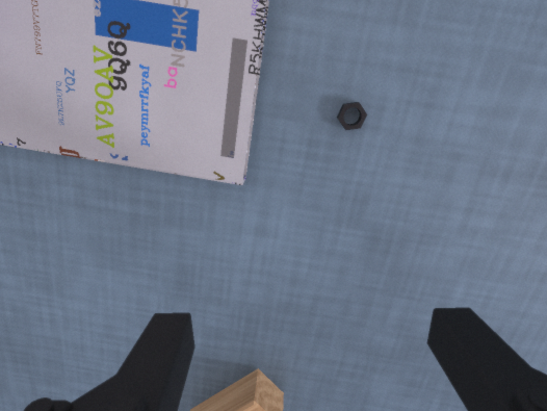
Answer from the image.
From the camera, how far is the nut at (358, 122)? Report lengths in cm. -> approximately 13.7cm
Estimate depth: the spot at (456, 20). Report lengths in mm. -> approximately 128mm
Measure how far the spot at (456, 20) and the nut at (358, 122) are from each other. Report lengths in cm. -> approximately 4.7cm
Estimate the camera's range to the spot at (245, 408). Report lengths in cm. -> approximately 16.7cm
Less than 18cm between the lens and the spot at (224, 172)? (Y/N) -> Y
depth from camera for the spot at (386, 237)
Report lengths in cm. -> approximately 15.7cm
